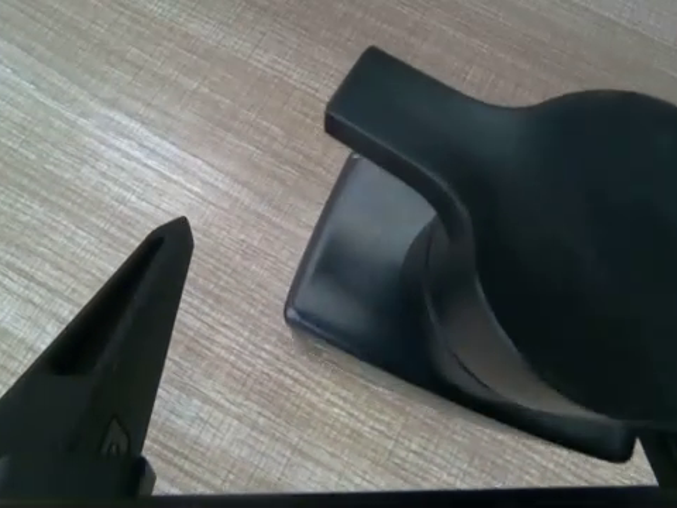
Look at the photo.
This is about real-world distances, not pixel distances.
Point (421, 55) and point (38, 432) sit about 18 centimetres from each other.
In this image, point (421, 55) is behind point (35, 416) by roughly 12 centimetres.
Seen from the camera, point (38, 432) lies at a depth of 7 centimetres.
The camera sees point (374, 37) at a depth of 19 centimetres.
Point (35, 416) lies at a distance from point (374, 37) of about 17 centimetres.
